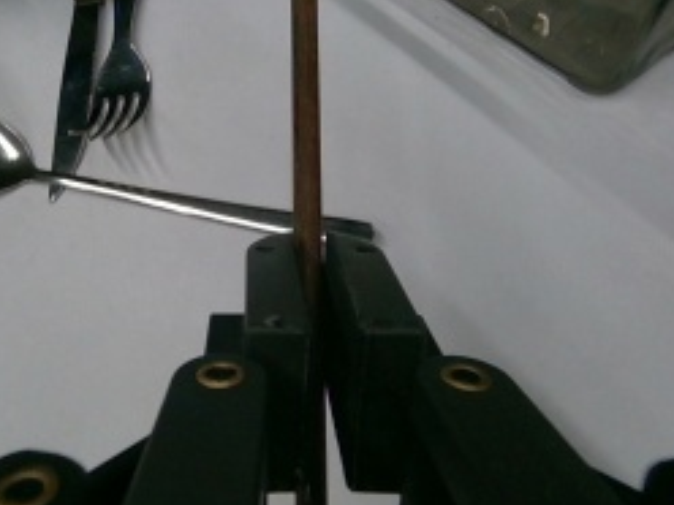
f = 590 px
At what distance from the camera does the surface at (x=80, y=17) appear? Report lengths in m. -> 0.248 meters
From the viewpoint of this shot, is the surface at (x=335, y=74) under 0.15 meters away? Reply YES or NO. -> NO
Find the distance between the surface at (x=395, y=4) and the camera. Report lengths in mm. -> 239 millimeters
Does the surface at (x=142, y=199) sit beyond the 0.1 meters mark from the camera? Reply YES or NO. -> YES
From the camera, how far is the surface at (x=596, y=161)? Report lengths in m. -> 0.199 meters
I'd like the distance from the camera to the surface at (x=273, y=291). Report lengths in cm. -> 8.3 centimeters
